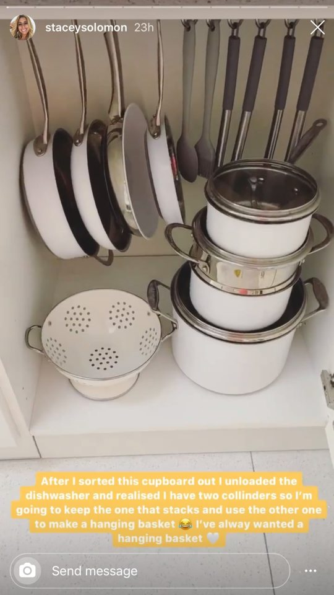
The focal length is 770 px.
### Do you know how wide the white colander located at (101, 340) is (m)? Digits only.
0.28

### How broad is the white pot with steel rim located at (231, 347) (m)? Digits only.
0.29

